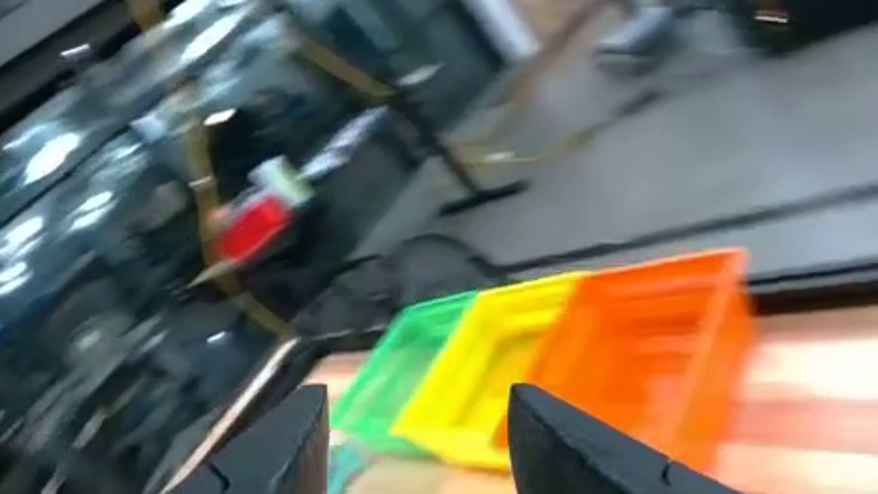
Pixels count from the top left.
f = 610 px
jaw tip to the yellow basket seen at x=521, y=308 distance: 41.6 centimetres
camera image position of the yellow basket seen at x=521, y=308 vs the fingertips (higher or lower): higher
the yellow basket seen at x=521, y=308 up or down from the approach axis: down
